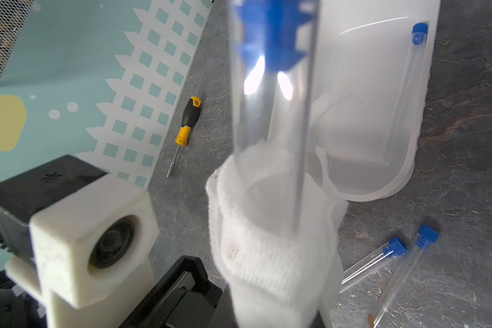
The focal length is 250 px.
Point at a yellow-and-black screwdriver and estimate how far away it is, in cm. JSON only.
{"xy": [191, 110], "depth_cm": 56.1}
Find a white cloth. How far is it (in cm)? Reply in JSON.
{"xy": [281, 273], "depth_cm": 6.7}
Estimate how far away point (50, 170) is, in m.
0.096
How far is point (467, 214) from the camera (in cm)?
23.4
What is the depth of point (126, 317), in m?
0.123
